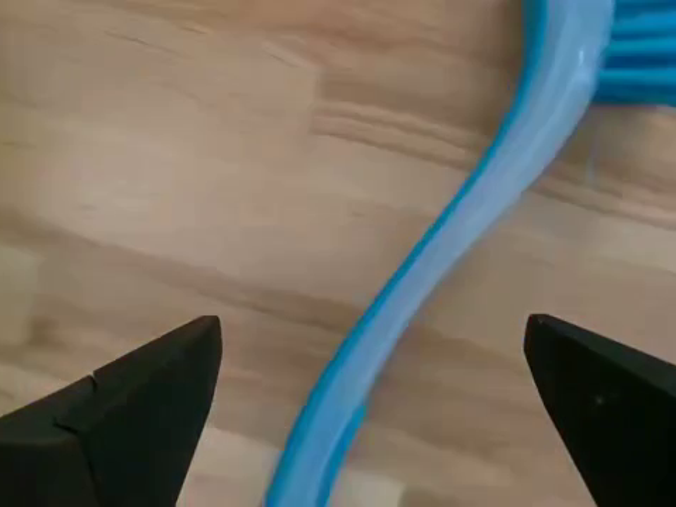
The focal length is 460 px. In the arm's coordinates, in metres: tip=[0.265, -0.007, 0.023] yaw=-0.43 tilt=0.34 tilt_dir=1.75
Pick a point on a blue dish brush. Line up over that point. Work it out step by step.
Blue dish brush: at (442, 268)
Spot straight below the gripper: (390, 309)
Error right in the picture ≈ 0.014 m
Error up in the picture ≈ 0.012 m
Picture right, in the arm's axes = (cos(yaw), sin(yaw)) = (cos(-0.43), sin(-0.43)) = (0.909, -0.417)
Picture up, in the arm's axes = (-sin(yaw), cos(yaw)) = (0.417, 0.909)
Move = error right · picture right + error up · picture up = 0.014 · (0.909, -0.417) + 0.012 · (0.417, 0.909) = (0.018, 0.005) m
New position = tip + move = (0.265, -0.007) + (0.018, 0.005) = (0.283, -0.002) m
Distance to move = √(0.018² + 0.005²) = 0.019 m
Lined up before moving (within 0.02 m)? 0.019 < 0.02, so yes
